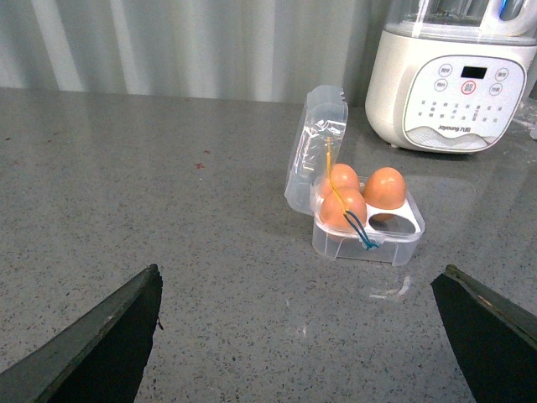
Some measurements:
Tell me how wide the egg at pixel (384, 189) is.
4.1 centimetres
